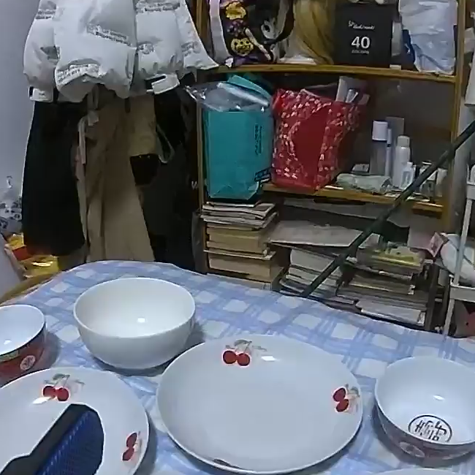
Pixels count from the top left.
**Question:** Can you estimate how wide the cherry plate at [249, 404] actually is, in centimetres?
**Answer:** 18.7

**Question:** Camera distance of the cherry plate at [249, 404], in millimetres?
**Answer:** 424

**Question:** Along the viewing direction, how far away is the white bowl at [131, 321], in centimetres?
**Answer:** 51.5

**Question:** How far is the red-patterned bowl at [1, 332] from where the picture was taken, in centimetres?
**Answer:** 45.7

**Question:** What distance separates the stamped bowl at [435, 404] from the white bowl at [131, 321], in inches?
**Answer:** 13.9

